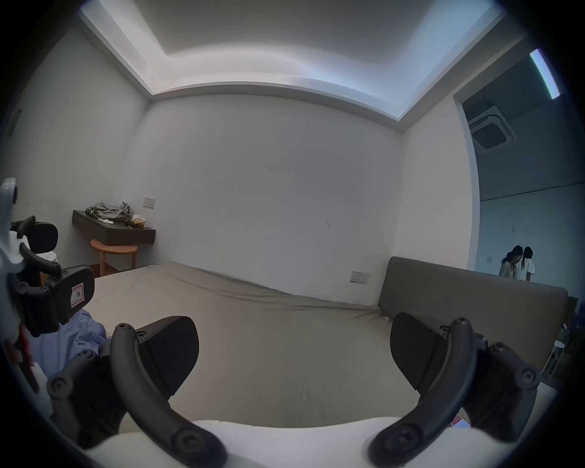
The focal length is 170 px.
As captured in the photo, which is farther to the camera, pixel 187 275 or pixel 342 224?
pixel 342 224

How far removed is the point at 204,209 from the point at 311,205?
37.42 inches

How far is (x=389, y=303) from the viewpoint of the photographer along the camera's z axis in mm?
1244

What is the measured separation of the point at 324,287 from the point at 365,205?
32.07 inches

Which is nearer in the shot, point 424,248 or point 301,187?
point 424,248

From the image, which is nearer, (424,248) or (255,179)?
(424,248)

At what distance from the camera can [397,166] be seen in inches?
57.82

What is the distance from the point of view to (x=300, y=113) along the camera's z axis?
56.91 inches

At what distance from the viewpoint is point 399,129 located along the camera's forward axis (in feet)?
4.753

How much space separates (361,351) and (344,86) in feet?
7.501

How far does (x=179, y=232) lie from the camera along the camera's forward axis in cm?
140.6

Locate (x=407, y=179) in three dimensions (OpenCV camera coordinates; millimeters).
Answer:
(1112, -531, 1378)

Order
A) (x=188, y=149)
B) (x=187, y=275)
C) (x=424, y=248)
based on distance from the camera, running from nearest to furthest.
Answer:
(x=424, y=248) < (x=187, y=275) < (x=188, y=149)

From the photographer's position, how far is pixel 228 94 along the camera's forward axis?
1426 mm

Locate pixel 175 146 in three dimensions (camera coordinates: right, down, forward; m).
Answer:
(-1.226, -0.931, 1.406)

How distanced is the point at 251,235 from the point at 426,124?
191.0 centimetres

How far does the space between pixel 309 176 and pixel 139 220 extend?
163.5 centimetres

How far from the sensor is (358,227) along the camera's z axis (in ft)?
4.757

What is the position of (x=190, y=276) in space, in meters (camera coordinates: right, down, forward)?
(-0.799, 0.327, 1.188)

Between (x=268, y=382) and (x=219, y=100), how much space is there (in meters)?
2.302

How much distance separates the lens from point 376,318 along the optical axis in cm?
114.7

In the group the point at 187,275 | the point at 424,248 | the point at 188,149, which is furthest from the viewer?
the point at 188,149

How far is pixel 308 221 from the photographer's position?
56.63 inches
